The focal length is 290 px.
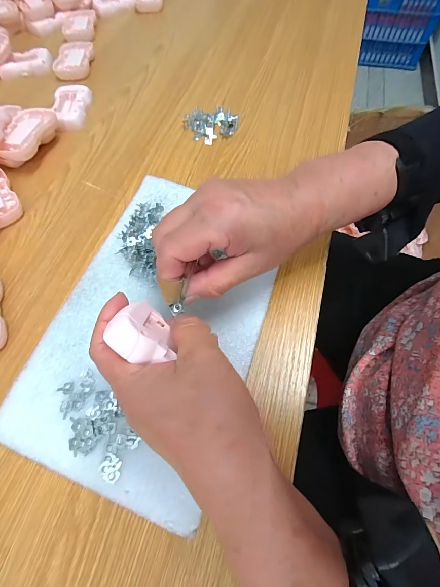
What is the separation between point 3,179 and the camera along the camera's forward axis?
14.60 inches

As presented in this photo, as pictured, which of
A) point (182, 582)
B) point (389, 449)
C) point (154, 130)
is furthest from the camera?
point (154, 130)

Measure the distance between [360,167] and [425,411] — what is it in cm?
19.5

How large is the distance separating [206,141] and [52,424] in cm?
37.6

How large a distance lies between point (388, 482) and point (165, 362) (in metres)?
0.24

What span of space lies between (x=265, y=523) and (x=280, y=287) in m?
0.20

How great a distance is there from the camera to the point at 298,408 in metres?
0.25

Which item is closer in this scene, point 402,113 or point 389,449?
point 389,449

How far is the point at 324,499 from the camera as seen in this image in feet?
1.18

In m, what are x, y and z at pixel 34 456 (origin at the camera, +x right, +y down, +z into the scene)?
(-0.145, 0.127, 0.230)

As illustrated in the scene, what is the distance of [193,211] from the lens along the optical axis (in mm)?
191

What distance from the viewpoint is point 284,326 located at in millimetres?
280

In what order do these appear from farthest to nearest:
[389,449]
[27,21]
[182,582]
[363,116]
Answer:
1. [363,116]
2. [27,21]
3. [389,449]
4. [182,582]

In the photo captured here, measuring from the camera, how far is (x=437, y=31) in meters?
1.69

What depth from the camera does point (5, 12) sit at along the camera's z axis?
0.56m

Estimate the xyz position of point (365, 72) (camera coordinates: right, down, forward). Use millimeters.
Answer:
(887, -1351, 1794)

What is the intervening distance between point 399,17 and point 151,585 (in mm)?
2467

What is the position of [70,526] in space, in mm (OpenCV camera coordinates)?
(-110, 171, 216)

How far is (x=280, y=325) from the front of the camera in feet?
0.92

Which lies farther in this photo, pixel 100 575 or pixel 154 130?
pixel 154 130

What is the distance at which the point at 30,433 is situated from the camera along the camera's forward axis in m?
0.23

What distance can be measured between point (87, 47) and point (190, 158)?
1.101ft

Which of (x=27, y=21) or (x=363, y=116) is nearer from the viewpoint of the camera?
(x=27, y=21)
